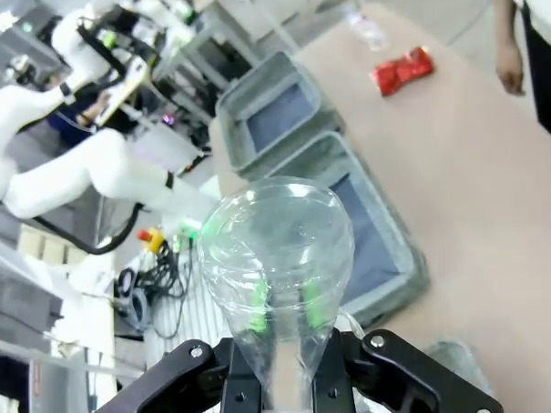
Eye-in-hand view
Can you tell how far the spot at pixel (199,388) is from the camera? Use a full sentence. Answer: The distance from the camera to the spot at pixel (199,388) is 93 mm.
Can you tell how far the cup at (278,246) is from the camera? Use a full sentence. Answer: The distance from the camera to the cup at (278,246) is 94 mm.
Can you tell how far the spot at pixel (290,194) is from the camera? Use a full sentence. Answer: The distance from the camera to the spot at pixel (290,194) is 108 mm.
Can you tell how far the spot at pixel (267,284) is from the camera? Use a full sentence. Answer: The distance from the camera to the spot at pixel (267,284) is 86 mm.
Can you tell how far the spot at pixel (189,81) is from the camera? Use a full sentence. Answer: The distance from the camera to the spot at pixel (189,81) is 2452 mm.
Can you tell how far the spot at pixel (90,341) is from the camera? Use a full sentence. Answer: The distance from the camera to the spot at pixel (90,341) is 906 mm.
